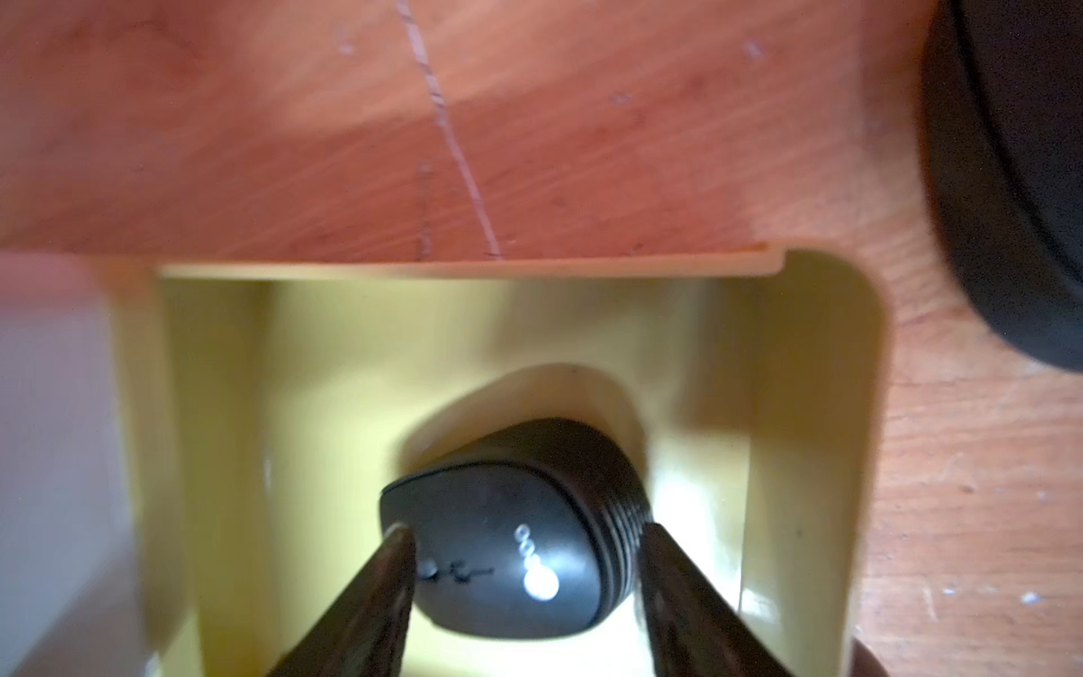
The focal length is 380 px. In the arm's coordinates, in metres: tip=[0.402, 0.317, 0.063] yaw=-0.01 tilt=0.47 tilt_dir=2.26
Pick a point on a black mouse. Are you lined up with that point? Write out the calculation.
Black mouse: at (528, 513)
Going straight down, the gripper lands at: (548, 520)
Offset right in the image ≈ -0.006 m
Offset up in the image ≈ 0.001 m
Image right, in the arm's axes = (cos(yaw), sin(yaw)) = (cos(-0.01), sin(-0.01)) = (1.000, -0.010)
Image up, in the arm's axes = (-sin(yaw), cos(yaw)) = (0.010, 1.000)
Move = offset right * image right + offset up * image up = -0.006 * (1.000, -0.010) + 0.001 * (0.010, 1.000) = (-0.006, 0.001) m
New position = tip + move = (0.402, 0.317) + (-0.006, 0.001) = (0.396, 0.318) m
Distance to move = sqrt((-0.006)^2 + 0.001^2) = 0.006 m
Lined up (within 0.02 m)? 0.006 < 0.02, so yes
